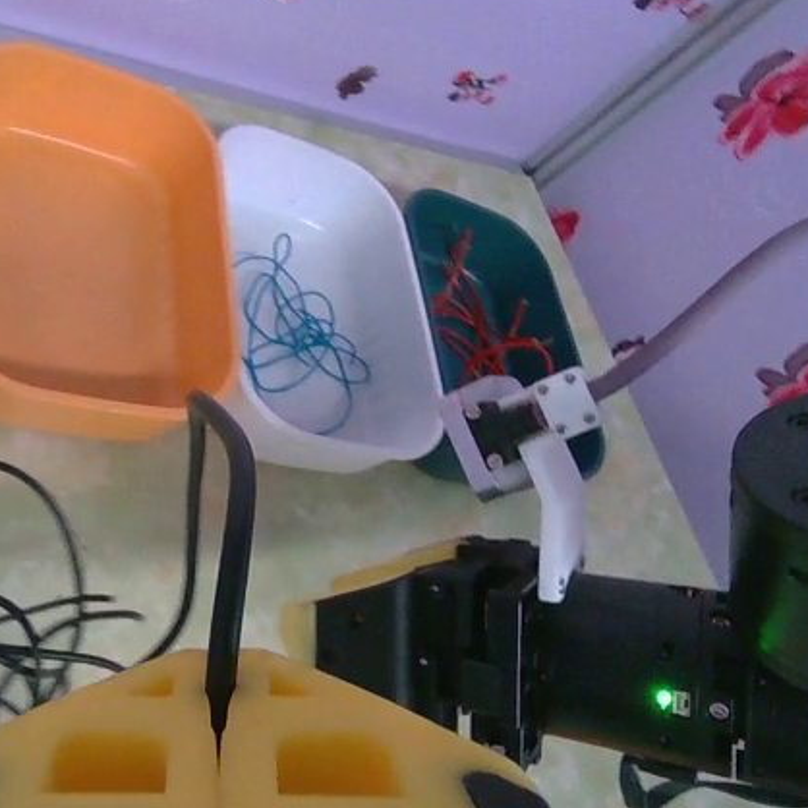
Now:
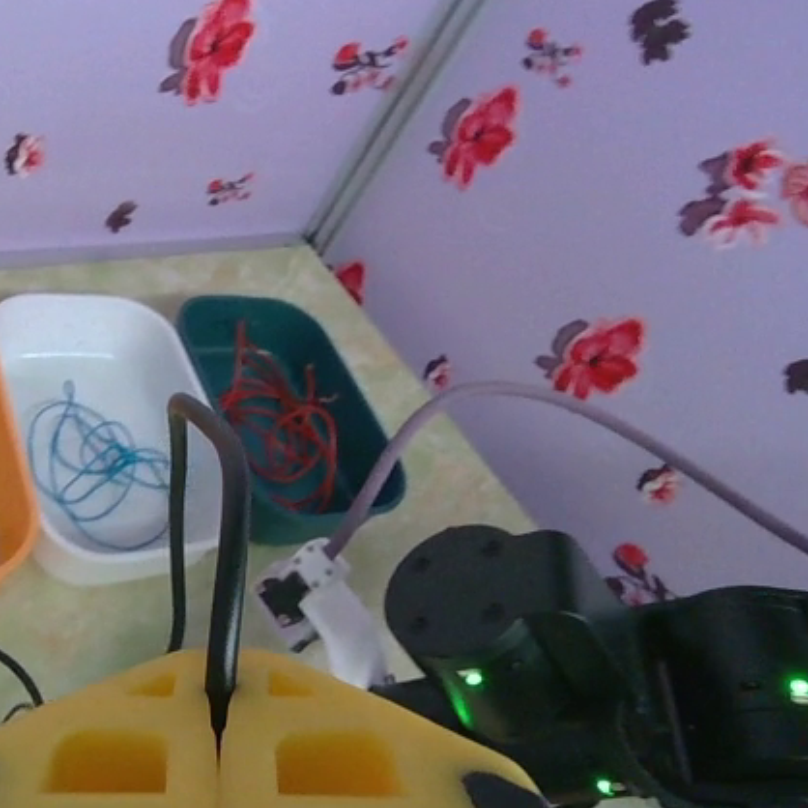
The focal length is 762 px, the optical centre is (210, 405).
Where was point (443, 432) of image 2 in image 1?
[627, 417]
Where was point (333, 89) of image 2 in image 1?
[637, 0]
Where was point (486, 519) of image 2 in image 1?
[655, 520]
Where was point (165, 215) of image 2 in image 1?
[399, 96]
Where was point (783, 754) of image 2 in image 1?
on the gripper
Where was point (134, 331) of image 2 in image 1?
[357, 205]
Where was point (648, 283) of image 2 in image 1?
out of view
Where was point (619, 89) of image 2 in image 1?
out of view
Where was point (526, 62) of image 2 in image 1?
out of view
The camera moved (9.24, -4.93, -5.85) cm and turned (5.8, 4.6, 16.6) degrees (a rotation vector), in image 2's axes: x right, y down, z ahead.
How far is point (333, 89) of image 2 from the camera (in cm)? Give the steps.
Same point in image 1: (637, 0)
Lens distortion: small
Corrected for the turn = (637, 0) rotated by (-5.8, -4.6, -16.6) degrees = (432, 19)
Shift in x = 432 - 333 = 99 px
Pixels from centre = 432 - 210 = 222 px
Depth = (focal length × move right - pixels from centre × move ahead) / shift = (762 × 9.24 - 222 × (-5.85)) / 99 = (7040.88 - (-1298.7)) / 99 = 8339.58 / 99 = 84.2 cm
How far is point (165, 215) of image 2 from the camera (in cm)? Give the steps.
Same point in image 1: (399, 96)
Lens distortion: small
Corrected for the turn = (399, 96) rotated by (-5.8, -4.6, -16.6) degrees = (250, 155)
Shift in x = 250 - 165 = 85 px
Pixels from centre = 250 - 210 = 40 px
Depth = (focal length × move right - pixels from centre × move ahead) / shift = (762 × 9.24 - 40 × (-5.85)) / 85 = (7040.88 - (-234)) / 85 = 7274.88 / 85 = 85.6 cm
